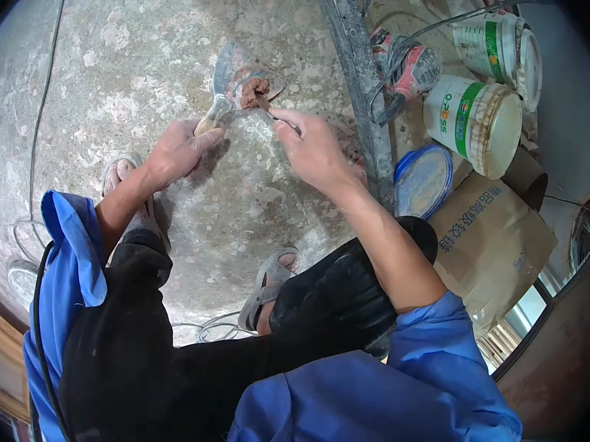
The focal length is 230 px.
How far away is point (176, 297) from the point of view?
55.4cm

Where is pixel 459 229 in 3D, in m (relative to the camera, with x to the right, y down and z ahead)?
(0.518, 0.024, 0.576)

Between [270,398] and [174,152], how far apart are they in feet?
0.90

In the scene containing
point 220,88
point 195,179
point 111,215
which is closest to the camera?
point 111,215

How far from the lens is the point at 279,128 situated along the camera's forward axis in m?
0.29

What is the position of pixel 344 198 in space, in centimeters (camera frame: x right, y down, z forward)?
(5.8, -2.7, 25.9)

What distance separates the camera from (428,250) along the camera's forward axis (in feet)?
1.11

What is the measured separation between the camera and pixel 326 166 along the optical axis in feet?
0.83

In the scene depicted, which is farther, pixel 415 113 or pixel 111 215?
pixel 415 113

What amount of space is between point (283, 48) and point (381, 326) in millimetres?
479

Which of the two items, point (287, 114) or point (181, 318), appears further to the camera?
point (181, 318)

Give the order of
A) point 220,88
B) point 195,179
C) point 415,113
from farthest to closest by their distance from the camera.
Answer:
point 415,113, point 195,179, point 220,88

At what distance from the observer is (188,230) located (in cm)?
44.4

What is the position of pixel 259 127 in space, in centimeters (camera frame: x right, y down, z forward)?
(-6.1, -16.3, 36.7)

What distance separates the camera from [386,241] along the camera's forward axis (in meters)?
0.25

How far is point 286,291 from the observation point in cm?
48.6

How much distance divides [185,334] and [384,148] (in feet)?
2.76

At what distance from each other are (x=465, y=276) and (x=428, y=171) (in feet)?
1.08

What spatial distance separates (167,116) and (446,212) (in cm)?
81.6

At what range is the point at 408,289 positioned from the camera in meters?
0.26

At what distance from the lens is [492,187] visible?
56.1 cm

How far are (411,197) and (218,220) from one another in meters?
0.54
